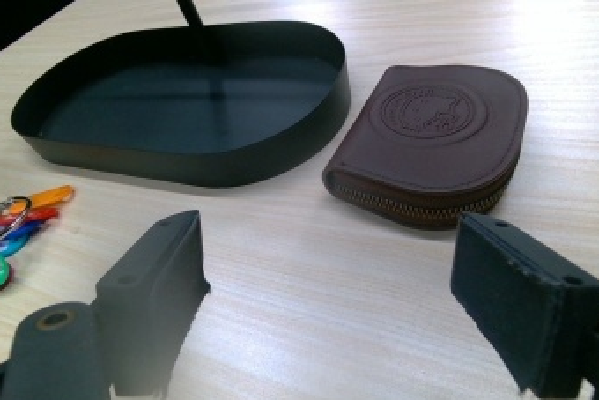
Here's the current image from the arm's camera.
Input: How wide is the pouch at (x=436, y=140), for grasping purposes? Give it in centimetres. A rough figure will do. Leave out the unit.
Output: 8
